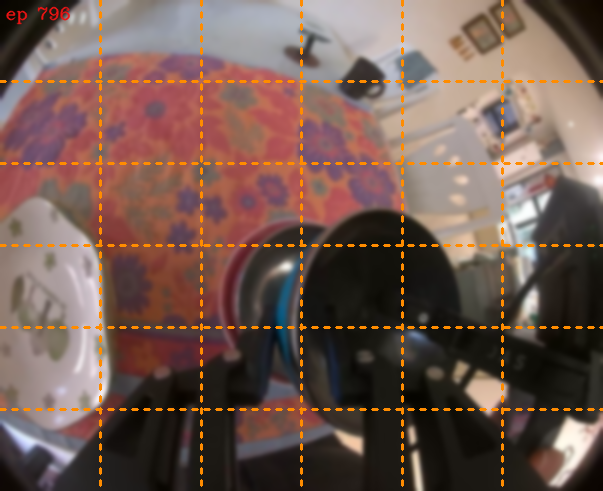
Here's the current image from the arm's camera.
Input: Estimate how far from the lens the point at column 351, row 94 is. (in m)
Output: 0.430
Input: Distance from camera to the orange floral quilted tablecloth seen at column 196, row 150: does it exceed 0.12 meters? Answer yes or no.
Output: Yes.
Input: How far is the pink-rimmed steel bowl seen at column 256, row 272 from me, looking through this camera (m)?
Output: 0.145
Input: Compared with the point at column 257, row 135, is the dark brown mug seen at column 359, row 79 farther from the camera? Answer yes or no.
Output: Yes.
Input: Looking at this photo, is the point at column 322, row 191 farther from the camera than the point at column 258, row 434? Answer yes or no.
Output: Yes.
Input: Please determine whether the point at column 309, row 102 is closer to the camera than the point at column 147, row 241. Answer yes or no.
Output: No.
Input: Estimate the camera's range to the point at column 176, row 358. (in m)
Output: 0.171
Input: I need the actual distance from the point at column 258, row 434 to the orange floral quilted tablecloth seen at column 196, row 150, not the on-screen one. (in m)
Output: 0.318
